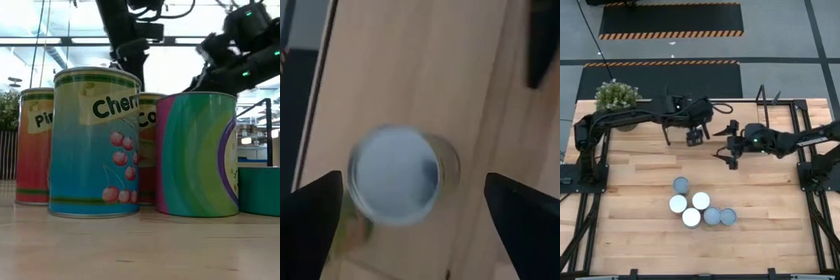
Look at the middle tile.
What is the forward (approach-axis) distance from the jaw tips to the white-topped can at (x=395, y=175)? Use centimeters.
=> About 5.4 cm.
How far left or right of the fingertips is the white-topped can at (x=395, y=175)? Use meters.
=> Left: 0.011 m.
